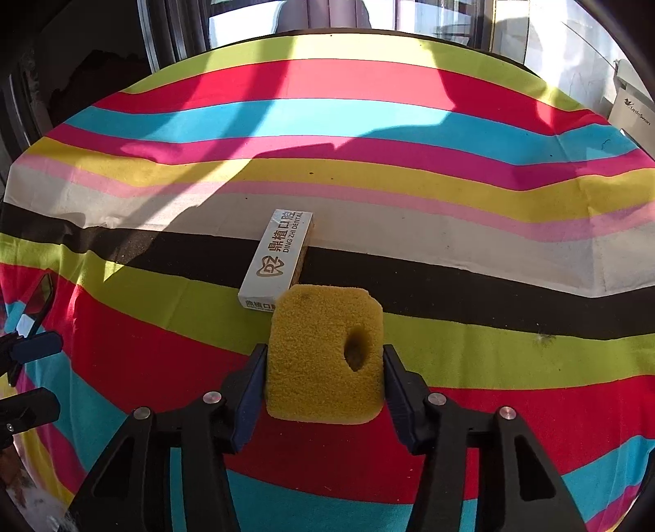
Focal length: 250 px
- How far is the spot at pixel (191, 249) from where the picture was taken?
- Approximately 18.4 centimetres.
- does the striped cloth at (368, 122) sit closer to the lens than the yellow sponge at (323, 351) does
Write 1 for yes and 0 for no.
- 0
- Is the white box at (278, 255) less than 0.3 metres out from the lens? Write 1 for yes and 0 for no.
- 1
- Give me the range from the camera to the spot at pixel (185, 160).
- It's roughly 27.8 centimetres from the lens.
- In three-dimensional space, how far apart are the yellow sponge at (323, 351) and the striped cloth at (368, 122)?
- Roughly 26.9 centimetres.
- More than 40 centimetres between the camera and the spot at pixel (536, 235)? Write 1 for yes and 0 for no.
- 0
